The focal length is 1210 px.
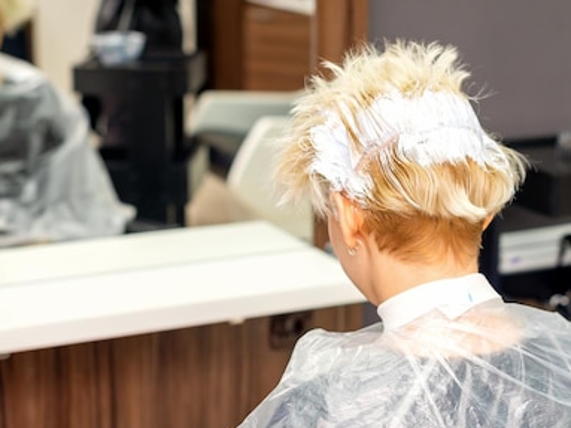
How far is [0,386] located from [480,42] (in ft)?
3.66

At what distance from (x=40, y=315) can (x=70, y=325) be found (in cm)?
6

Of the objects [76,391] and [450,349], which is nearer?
[450,349]

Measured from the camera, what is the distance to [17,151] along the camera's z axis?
2.15 meters

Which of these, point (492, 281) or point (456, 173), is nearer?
point (456, 173)

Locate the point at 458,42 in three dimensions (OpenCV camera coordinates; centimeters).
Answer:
(34, -34, 236)

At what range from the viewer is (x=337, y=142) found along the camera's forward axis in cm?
136

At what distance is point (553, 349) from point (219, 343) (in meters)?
0.99

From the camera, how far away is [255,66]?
2.26m

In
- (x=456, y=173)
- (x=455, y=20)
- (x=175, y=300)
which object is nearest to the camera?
(x=456, y=173)

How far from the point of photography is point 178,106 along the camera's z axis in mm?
2250

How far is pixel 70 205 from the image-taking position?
221 cm

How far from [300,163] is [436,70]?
0.19 m

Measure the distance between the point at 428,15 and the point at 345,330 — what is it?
0.63m

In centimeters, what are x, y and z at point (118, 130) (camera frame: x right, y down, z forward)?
(-31, -15, 223)

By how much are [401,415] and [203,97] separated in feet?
3.58

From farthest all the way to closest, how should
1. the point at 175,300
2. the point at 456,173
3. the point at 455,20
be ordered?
the point at 455,20, the point at 175,300, the point at 456,173

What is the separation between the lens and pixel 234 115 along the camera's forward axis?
2279 millimetres

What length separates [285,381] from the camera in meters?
1.38

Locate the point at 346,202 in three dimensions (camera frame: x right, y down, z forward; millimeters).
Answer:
(69, -13, 1358)

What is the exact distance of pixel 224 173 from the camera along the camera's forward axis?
2.31 m

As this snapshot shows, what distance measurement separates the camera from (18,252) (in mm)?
2181

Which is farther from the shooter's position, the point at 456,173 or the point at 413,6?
the point at 413,6
